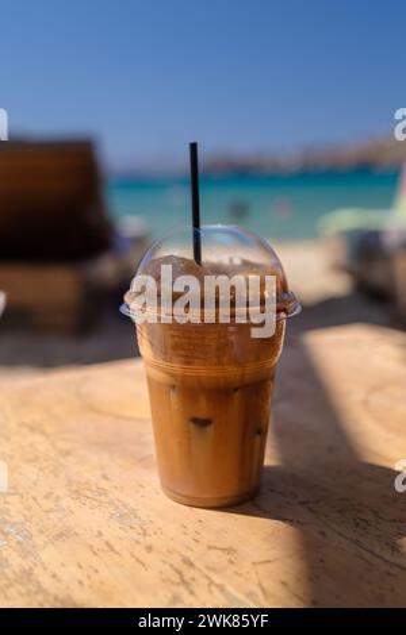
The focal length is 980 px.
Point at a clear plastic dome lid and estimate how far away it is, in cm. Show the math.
Position in the image: (218, 260)
Endpoints: (150, 247), (284, 273)
Size in the image = √((284 − 150)² + (273 − 247)²) = 136 px
Real size ≈ 7.6 cm
Distance from the camera = focal length × real size ÷ size in the image = 980 × 7.6 ÷ 136 = 54.8 cm
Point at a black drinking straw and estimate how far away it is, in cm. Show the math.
Position in the image: (195, 201)
Endpoints: (192, 141), (198, 264)
Size in the image = √((198 − 192)² + (264 − 141)²) = 123 px
Real size ≈ 6.6 cm
Distance from the camera = focal length × real size ÷ size in the image = 980 × 6.6 ÷ 123 = 52.6 cm
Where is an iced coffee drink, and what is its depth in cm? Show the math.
Position in the image: (213, 376)
Endpoints: (205, 505), (221, 227)
Size in the image = √((221 − 205)² + (505 − 227)²) = 278 px
Real size ≈ 15.1 cm
Distance from the camera = focal length × real size ÷ size in the image = 980 × 15.1 ÷ 278 = 53.2 cm
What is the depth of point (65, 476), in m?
0.579
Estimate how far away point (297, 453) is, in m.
0.621
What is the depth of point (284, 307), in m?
0.519
